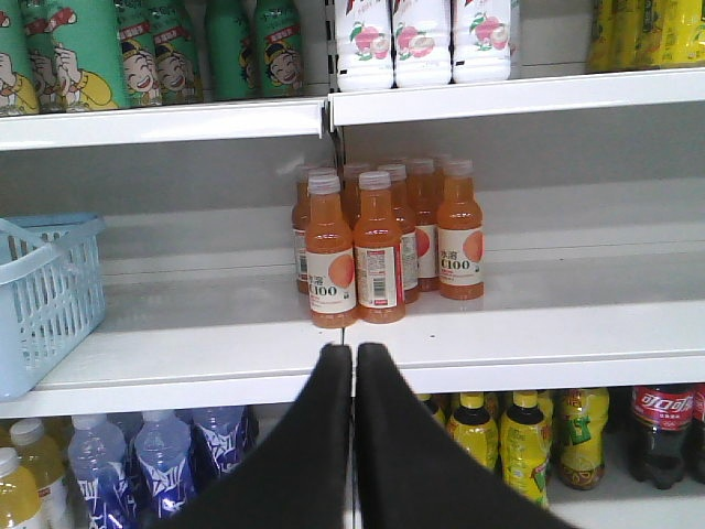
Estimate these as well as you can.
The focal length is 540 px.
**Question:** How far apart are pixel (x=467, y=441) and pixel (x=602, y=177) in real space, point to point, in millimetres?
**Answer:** 483

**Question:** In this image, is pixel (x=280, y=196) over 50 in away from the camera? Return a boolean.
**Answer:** false

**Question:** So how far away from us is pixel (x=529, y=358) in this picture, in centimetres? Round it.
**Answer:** 61

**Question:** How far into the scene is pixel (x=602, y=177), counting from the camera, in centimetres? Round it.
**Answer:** 89

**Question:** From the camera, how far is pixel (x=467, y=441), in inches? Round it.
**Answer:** 28

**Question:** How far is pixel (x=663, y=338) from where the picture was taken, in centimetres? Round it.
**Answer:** 63

